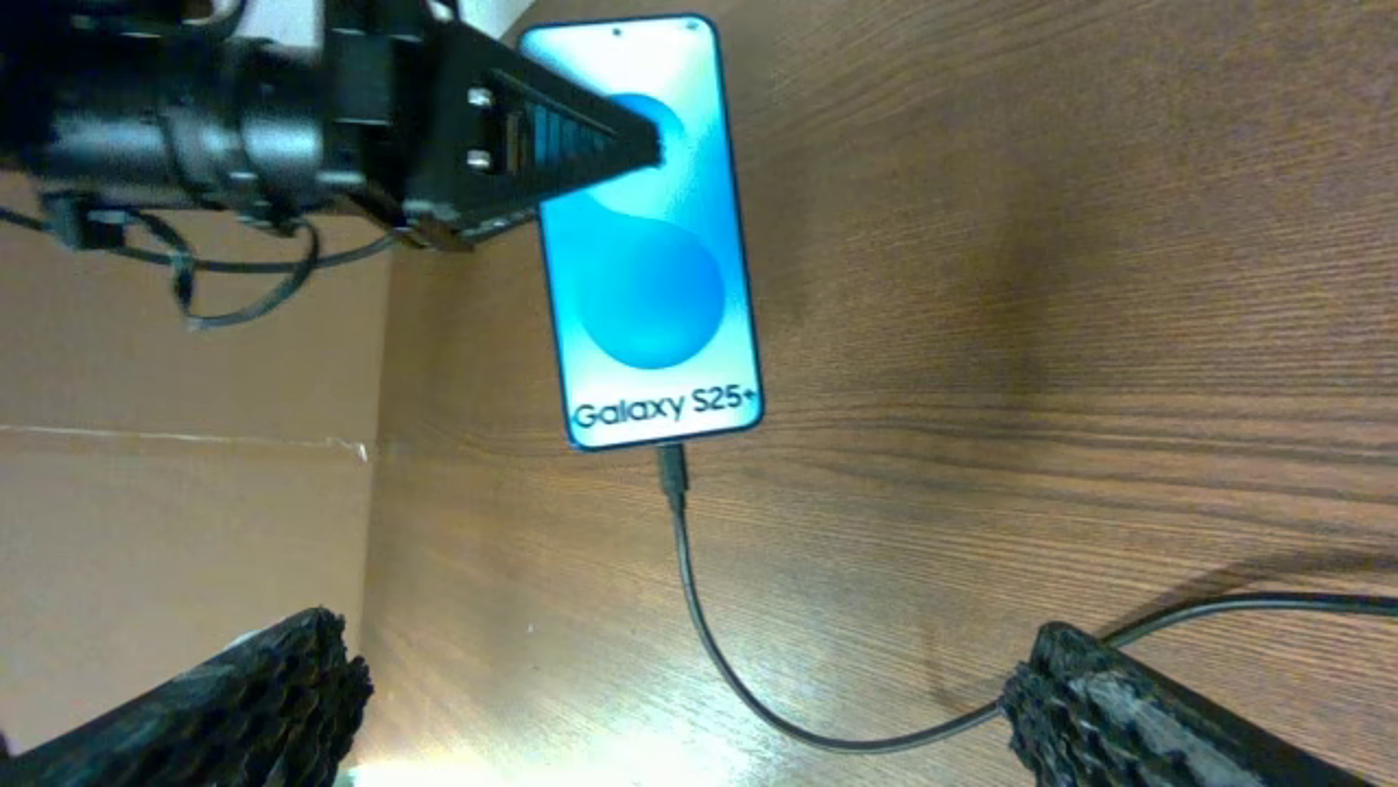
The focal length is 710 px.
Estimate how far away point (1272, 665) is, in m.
0.19
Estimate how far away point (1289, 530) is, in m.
0.19
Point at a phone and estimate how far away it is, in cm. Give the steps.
Pixel: (643, 232)
Edges: (542, 241), (740, 216)
Span in the image = √((740 - 542)² + (241 - 216)²) = 200 px
Actual span ≈ 7.3 cm
Depth = focal length · actual span / span in the image = 710 · 7.3 / 200 = 25.9 cm
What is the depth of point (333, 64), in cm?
20.7
